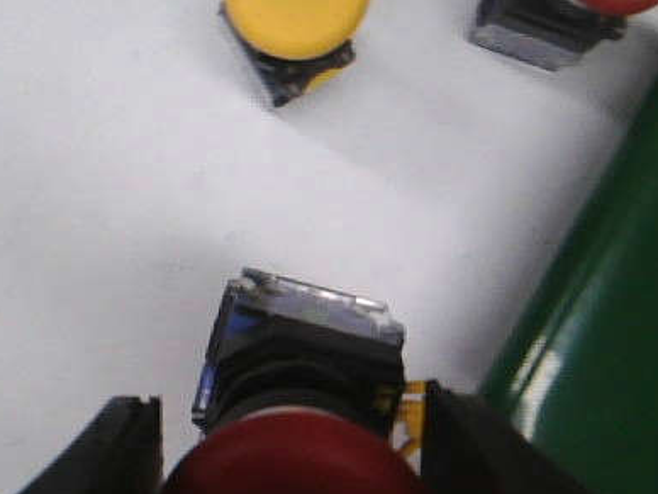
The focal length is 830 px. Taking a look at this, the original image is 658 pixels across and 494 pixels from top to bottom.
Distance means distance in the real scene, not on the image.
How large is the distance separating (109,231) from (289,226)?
0.062 meters

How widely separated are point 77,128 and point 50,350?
7.6cm

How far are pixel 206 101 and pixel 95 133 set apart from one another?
0.039 meters

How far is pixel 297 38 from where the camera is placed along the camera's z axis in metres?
0.213

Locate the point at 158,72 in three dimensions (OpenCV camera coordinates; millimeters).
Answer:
(-58, -60, 283)

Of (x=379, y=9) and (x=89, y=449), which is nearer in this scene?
(x=89, y=449)

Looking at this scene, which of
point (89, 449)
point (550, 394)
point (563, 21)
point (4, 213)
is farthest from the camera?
point (4, 213)

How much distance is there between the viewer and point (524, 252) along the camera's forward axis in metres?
0.295

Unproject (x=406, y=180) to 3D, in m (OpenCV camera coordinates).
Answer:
(0.027, -0.023, 0.292)

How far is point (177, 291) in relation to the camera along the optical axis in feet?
0.931

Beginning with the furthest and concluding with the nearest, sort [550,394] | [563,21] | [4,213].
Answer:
[4,213]
[563,21]
[550,394]

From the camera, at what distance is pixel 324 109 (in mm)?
289

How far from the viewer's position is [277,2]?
0.212 metres

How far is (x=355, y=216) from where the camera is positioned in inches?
11.41

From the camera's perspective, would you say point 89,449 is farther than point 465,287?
No

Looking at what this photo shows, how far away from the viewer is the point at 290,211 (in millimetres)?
288

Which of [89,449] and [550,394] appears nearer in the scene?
[89,449]

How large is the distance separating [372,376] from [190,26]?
178 mm

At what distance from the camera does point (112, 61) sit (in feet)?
0.923

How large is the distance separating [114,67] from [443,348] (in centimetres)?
14.9

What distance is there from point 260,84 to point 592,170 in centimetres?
12.1

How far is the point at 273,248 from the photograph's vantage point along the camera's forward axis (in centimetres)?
28.7

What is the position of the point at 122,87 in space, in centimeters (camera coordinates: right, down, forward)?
(-7.0, -5.4, 28.2)
